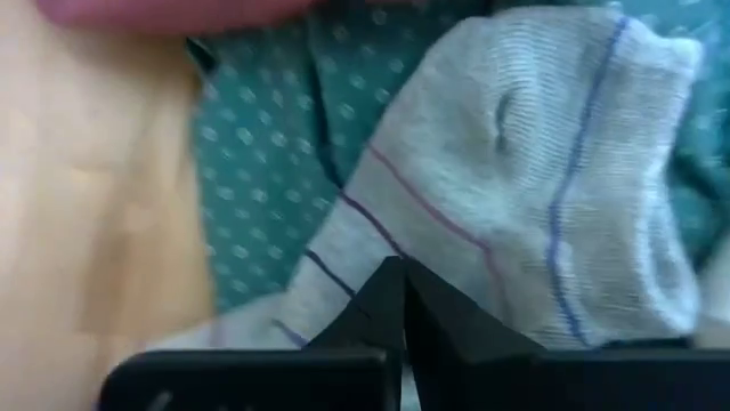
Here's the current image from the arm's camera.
### How far from the tips of my gripper is the teal cloth at (305, 78)?
6.1 centimetres

